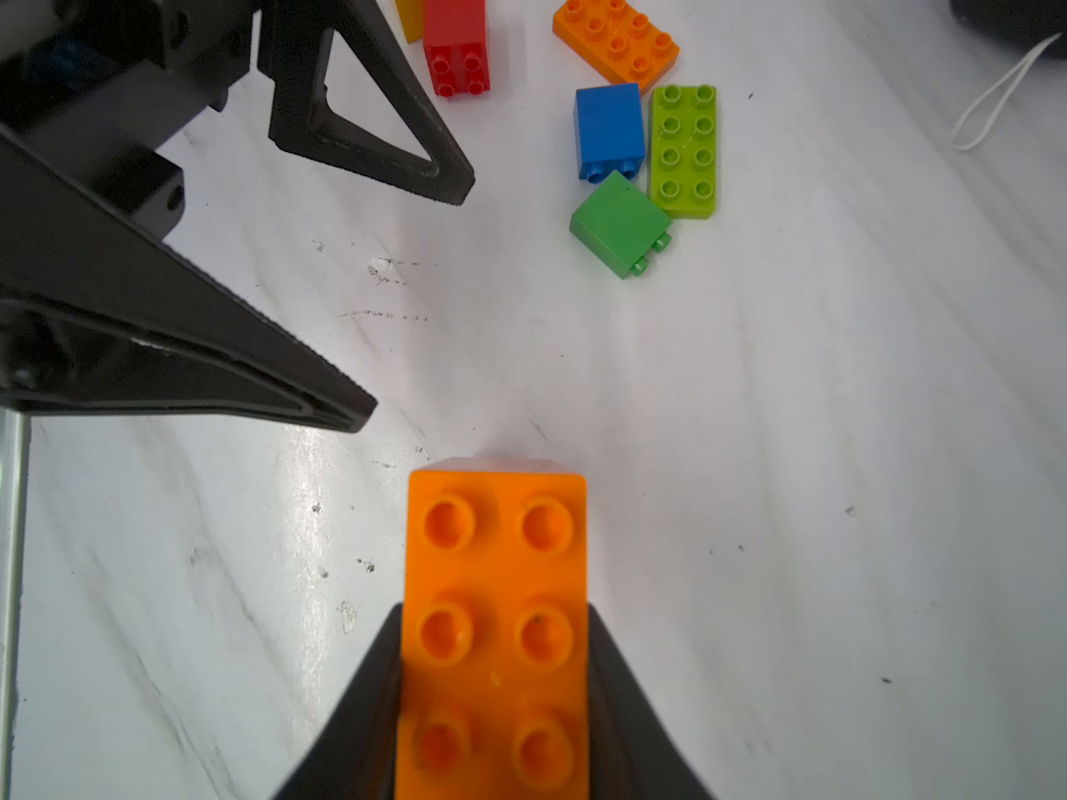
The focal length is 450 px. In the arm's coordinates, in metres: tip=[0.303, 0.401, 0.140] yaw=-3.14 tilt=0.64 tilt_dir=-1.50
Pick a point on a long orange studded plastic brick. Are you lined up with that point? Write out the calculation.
Long orange studded plastic brick: at (496, 588)
Going straight down, the gripper lands at: (492, 638)
Gap right in the image ≈ 0.002 m
Gap up in the image ≈ 0.016 m
Image right, in the arm's axes = (cos(yaw), sin(yaw)) = (cos(-3.14), sin(-3.14)) = (-1.000, -0.002)
Image up, in the arm's axes = (-sin(yaw), cos(yaw)) = (0.002, -1.000)
Move = gap right × image right + gap up × image up = 0.002 × (-1.000, -0.002) + 0.016 × (0.002, -1.000) = (-0.002, -0.016) m
Target = tip + move = (0.303, 0.401) + (-0.002, -0.016) = (0.301, 0.385) m
Distance to move = √((-0.002)² + (-0.016)²) = 0.016 m
Lined up (within 0.02 m)? 0.016 < 0.02, so yes
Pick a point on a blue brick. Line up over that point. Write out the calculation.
Blue brick: at (609, 128)
Going straight down, the gripper lands at: (492, 638)
Gap right in the image ≈ 0.052 m
Gap up in the image ≈ 0.189 m
Image right, in the arm's axes = (cos(yaw), sin(yaw)) = (cos(-3.14), sin(-3.14)) = (-1.000, -0.002)
Image up, in the arm's axes = (-sin(yaw), cos(yaw)) = (0.002, -1.000)
Move = gap right × image right + gap up × image up = 0.052 × (-1.000, -0.002) + 0.189 × (0.002, -1.000) = (-0.052, -0.189) m
Target = tip + move = (0.303, 0.401) + (-0.052, -0.189) = (0.251, 0.212) m
Distance to move = √((-0.052)² + (-0.189)²) = 0.196 m
Lined up to begin with (within 0.02 m)? 0.196 ≥ 0.02, so no
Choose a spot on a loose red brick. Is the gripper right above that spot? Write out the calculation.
Loose red brick: at (456, 48)
Going straight down, the gripper lands at: (492, 638)
Gap right in the image ≈ -0.024 m
Gap up in the image ≈ 0.224 m
Image right, in the arm's axes = (cos(yaw), sin(yaw)) = (cos(-3.14), sin(-3.14)) = (-1.000, -0.002)
Image up, in the arm's axes = (-sin(yaw), cos(yaw)) = (0.002, -1.000)
Move = gap right × image right + gap up × image up = -0.024 × (-1.000, -0.002) + 0.224 × (0.002, -1.000) = (0.024, -0.224) m
Target = tip + move = (0.303, 0.401) + (0.024, -0.224) = (0.327, 0.177) m
Distance to move = √(0.024² + (-0.224)²) = 0.225 m
Lined up (within 0.02 m)? 0.225 ≥ 0.02, so no
